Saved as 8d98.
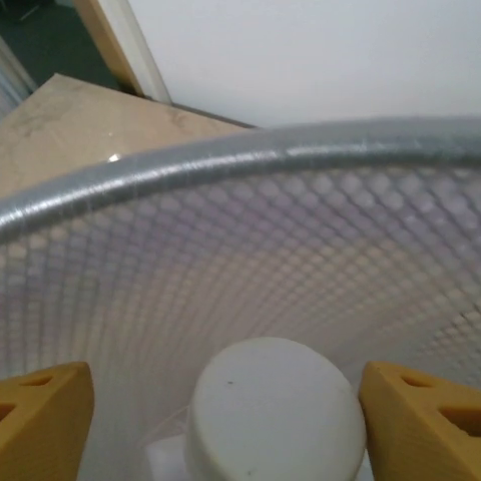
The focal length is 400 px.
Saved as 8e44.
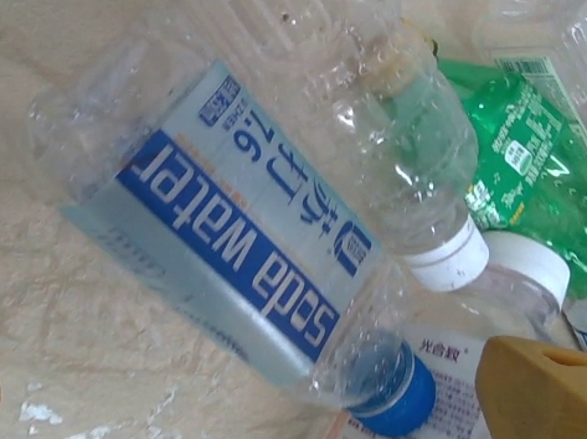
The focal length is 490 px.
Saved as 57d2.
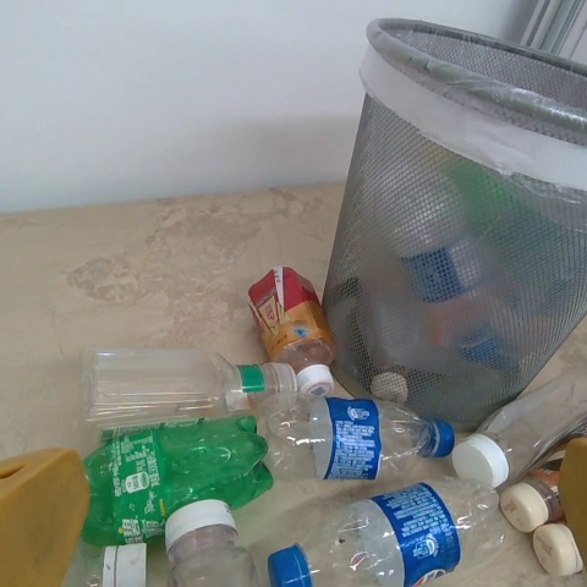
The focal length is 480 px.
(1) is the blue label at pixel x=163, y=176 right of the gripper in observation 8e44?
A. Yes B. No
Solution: B.
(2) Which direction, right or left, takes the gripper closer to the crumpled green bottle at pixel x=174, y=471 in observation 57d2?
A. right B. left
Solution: B.
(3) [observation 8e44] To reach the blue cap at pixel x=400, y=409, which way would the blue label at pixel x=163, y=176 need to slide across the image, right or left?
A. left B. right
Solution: B.
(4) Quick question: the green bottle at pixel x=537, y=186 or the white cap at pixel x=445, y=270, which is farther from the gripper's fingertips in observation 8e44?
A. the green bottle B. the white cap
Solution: A.
